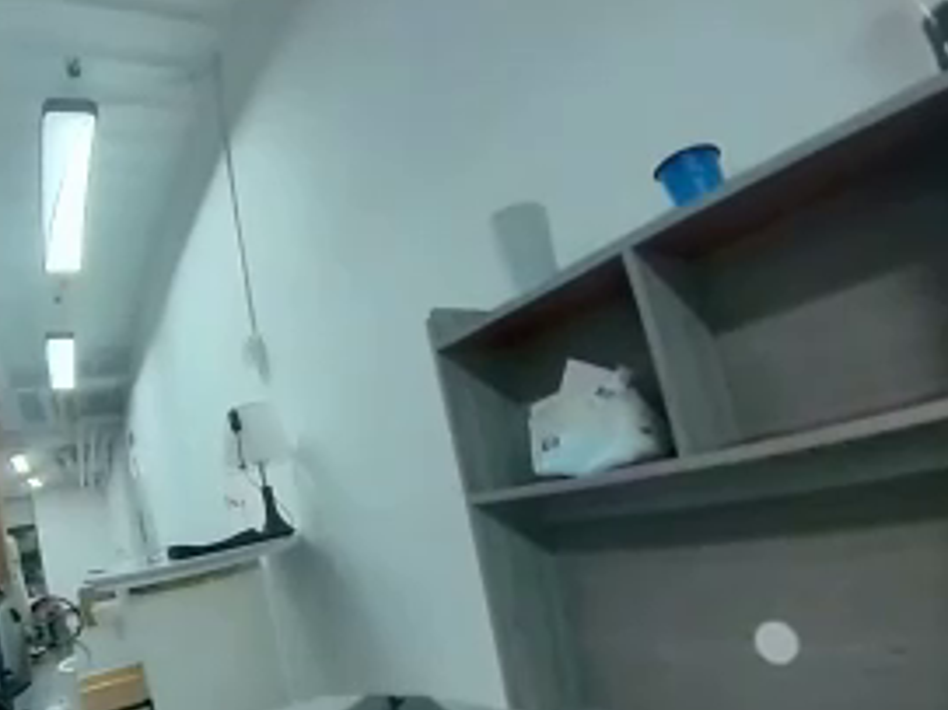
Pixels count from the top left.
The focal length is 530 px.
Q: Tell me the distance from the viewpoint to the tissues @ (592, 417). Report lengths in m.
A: 0.572
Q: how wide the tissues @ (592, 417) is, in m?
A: 0.138
